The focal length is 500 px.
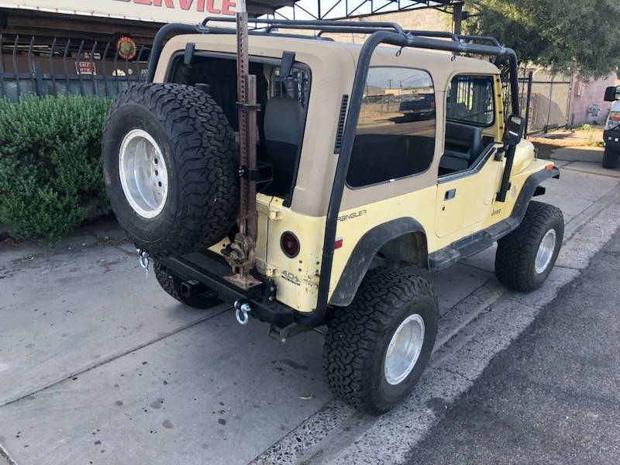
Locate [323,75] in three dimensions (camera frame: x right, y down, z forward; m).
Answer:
(0.07, -0.77, 2.47)

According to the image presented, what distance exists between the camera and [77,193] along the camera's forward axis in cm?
536

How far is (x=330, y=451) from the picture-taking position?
279 centimetres

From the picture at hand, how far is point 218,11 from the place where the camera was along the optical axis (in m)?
9.11

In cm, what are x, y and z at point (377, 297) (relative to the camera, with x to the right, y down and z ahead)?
(38, 37, 286)

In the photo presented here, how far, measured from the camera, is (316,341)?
3.83m

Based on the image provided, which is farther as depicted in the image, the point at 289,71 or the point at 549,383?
the point at 549,383

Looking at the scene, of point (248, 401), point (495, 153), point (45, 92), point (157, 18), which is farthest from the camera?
point (157, 18)

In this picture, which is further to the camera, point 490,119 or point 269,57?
point 490,119

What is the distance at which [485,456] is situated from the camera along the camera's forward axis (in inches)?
109

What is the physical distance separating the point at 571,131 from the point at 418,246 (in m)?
16.4

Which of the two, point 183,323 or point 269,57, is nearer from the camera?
point 269,57

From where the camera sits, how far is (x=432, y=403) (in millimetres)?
3191

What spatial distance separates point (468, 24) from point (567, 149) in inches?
184

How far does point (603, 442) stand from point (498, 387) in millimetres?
661

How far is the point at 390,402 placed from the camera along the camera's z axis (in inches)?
119

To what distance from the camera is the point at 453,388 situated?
10.9 ft

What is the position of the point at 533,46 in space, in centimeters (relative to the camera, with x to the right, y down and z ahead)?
(461, -384, 1038)

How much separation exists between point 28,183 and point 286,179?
3280 millimetres

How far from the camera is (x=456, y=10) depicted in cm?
1074

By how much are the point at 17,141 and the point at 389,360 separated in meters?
3.98

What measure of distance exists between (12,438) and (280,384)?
1542 millimetres

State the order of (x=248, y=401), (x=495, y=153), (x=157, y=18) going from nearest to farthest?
1. (x=248, y=401)
2. (x=495, y=153)
3. (x=157, y=18)
